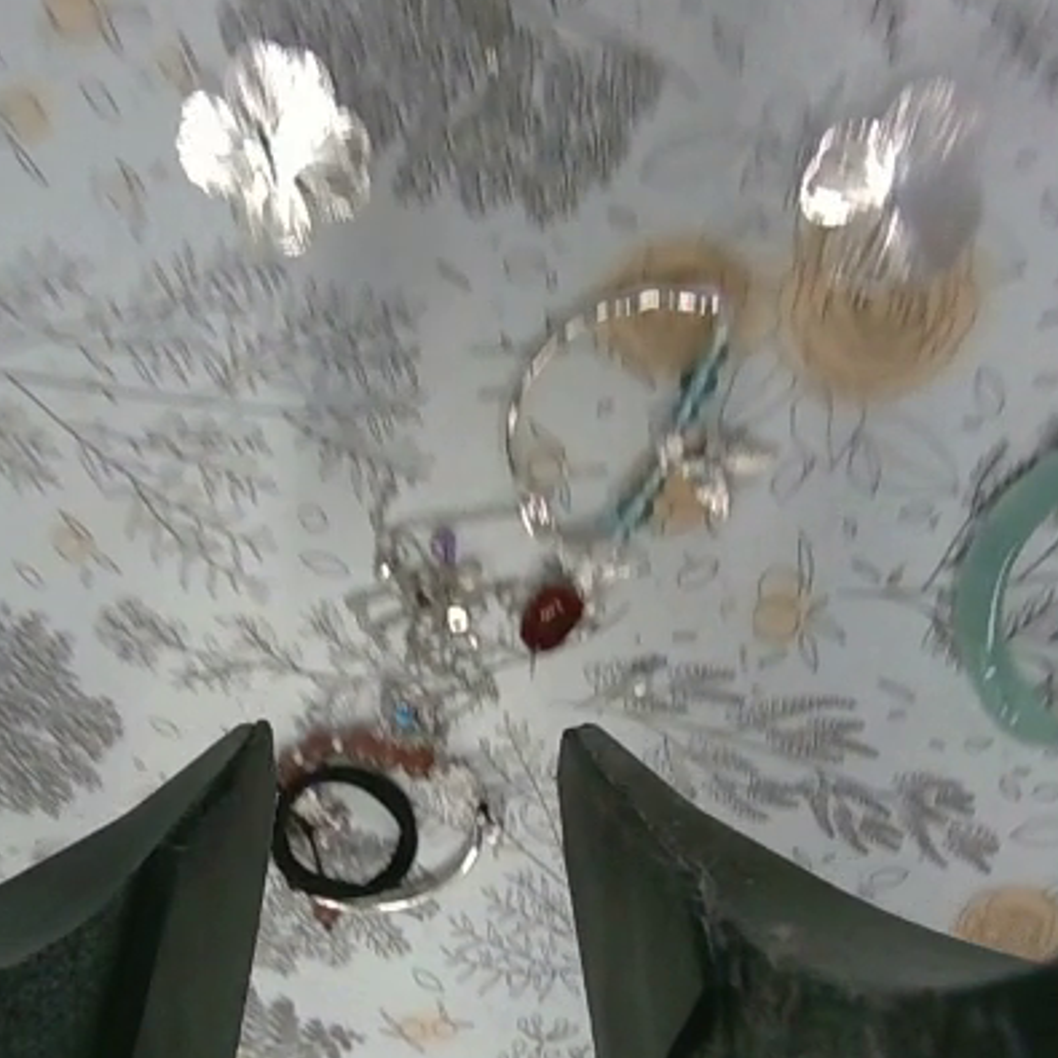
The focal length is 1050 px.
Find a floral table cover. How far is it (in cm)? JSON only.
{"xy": [46, 451], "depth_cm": 25.0}
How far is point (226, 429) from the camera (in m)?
0.24
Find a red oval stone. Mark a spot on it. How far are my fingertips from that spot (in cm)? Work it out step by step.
Where the fingertips would meet: pixel (417, 743), depth ≈ 14.9 cm
Red oval stone: pixel (553, 614), depth ≈ 24.2 cm
Ahead = object depth − fingertip depth = 24.2 − 14.9 = 9.3 cm
Right of the fingertips ≈ 3.1 cm
Down from the fingertips ≈ -1.8 cm
Distance = √(ahead² + right² + down²) = √(9.3² + 3.1² + (-1.8)²) = 10.0 cm
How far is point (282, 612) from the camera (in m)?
0.26
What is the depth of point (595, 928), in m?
0.12
